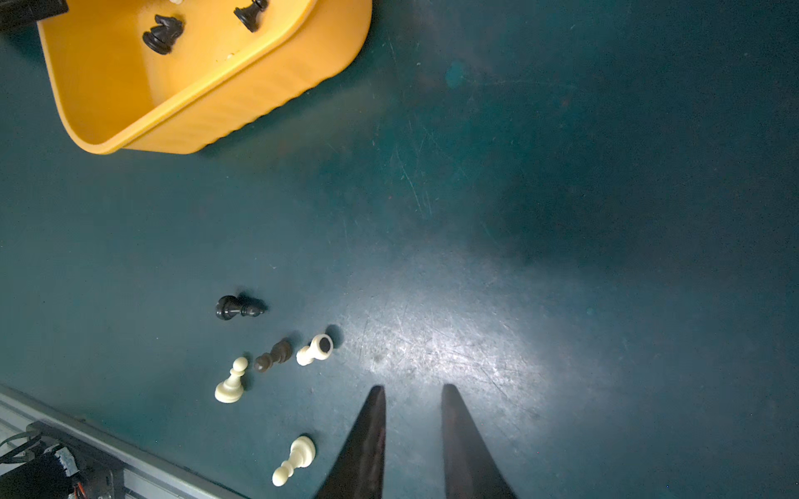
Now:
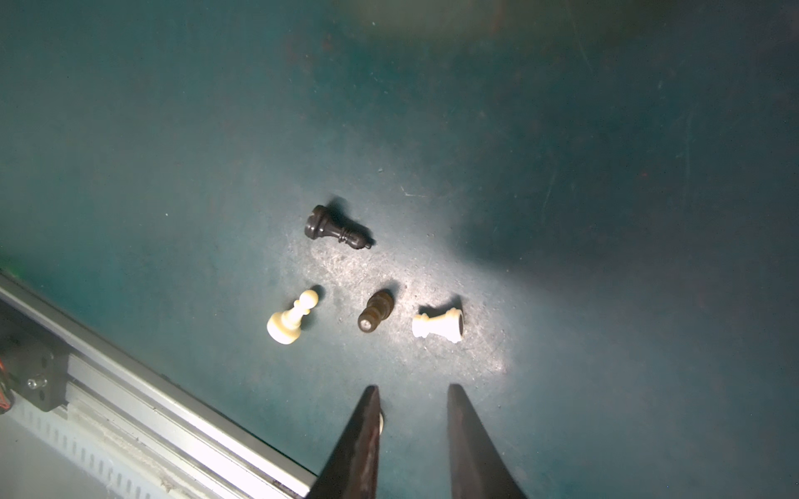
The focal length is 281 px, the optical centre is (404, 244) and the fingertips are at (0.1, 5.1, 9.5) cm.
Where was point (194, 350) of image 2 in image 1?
[194, 436]
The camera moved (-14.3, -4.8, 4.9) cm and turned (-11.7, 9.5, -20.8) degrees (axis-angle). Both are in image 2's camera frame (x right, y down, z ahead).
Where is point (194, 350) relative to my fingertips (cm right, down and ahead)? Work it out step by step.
Match in image 1: (194, 436)
Lens distortion: small
Without the rotation = (194, 436) rotated by (11.7, -9.5, 20.8) degrees = (84, 289)
Shift in x = 84 − 194 = -110 px
Pixels from centre = 84 − 404 = -320 px
Depth = (focal length × move right − pixels from centre × move ahead) ÷ shift = (281 × (-14.3) − (-320) × 4.9) ÷ (-110) = (-4018.3 − (-1568)) ÷ (-110) = -2450.3 ÷ (-110) = 22.3 cm
Right of the camera ≈ -16.8 cm
Down from the camera ≈ 7.9 cm
Offset = (right, down, depth) − fingertips = (-16.8, 7.9, 22.3) − (0.1, 5.1, 9.5) = (-16.9, 2.8, 12.8) cm
Is that point where the fingertips would close? no
